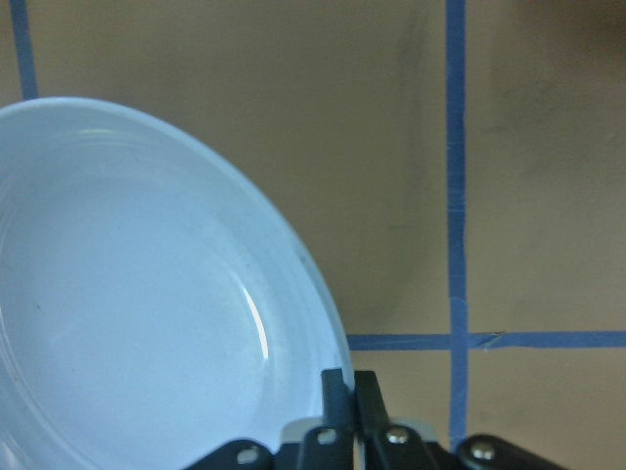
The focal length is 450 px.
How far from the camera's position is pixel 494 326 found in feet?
0.853

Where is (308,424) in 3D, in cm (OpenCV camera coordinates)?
(-0.2, 5.3, 12.8)

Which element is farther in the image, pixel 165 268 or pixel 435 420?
pixel 435 420

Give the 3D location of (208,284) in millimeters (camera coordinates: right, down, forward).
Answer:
(-41, 19, 174)

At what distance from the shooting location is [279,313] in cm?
17.1

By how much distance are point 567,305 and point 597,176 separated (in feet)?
0.237

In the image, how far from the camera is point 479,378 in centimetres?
26.6

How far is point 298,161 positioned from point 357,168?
0.033 metres

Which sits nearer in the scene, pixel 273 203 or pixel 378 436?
pixel 378 436

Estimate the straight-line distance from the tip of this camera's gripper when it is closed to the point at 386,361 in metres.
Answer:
0.117

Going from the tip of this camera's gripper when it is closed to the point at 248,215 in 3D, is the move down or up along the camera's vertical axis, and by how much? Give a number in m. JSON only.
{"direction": "up", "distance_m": 0.065}

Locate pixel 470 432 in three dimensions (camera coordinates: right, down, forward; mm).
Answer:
(93, 118, 271)

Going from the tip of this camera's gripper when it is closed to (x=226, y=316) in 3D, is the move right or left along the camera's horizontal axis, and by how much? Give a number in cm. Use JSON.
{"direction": "left", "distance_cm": 4.6}

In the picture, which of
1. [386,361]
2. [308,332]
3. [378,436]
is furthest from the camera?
[386,361]

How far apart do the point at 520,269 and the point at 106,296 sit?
212mm

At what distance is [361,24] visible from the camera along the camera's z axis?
0.794ft

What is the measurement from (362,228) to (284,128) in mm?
72

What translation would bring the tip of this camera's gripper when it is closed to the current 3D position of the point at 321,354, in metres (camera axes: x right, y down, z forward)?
(-0.009, -0.013, 0.008)

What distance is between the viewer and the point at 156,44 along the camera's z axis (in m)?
0.254

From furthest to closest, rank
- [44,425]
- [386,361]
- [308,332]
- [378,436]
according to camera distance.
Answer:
[386,361] → [44,425] → [308,332] → [378,436]

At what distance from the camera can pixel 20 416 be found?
224 mm

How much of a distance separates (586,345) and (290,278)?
18.7cm

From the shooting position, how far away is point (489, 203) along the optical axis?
25.1 centimetres

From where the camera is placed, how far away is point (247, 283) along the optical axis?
0.171m

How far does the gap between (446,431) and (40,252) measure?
24.2 centimetres

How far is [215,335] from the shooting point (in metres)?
0.181
